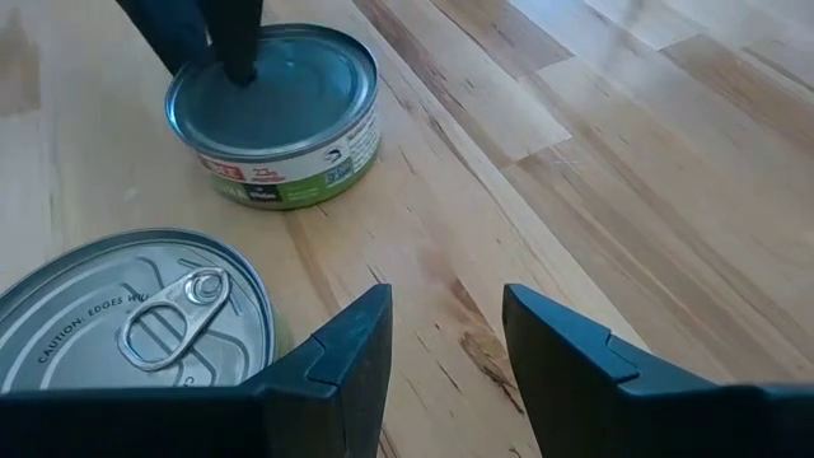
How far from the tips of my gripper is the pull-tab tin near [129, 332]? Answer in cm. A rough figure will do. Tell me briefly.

That's about 9 cm.

